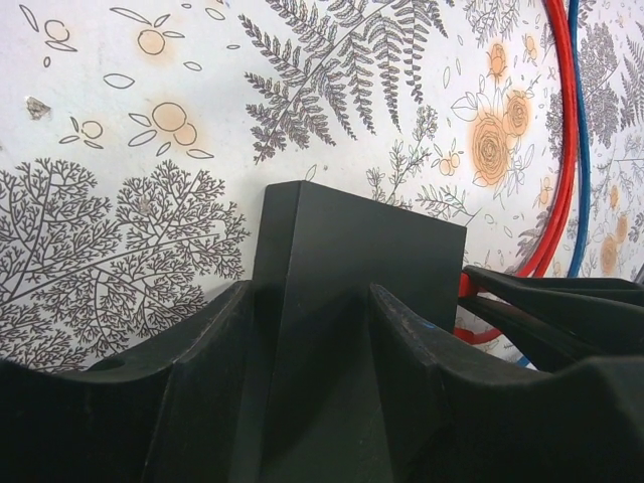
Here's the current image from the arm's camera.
I'm wondering how far the spot at pixel (101, 195) is from the spot at pixel (572, 34).
a) 20 inches
b) 14 inches
c) 28 inches
d) 41 inches
b
Let me know the depth of the spot at pixel (506, 245).
a) 16 inches
b) 7 inches
c) 4 inches
d) 10 inches
d
For this image, determine the depth of the spot at pixel (173, 129).
a) 5 inches
b) 9 inches
c) 3 inches
d) 2 inches
a
Please estimate how far the spot at pixel (506, 245) lies from the spot at pixel (409, 382).
a) 8 inches
b) 5 inches
c) 3 inches
a
Does the spot at pixel (572, 34) appear deeper in the image than the spot at pixel (409, 382)?
a) Yes
b) No
a
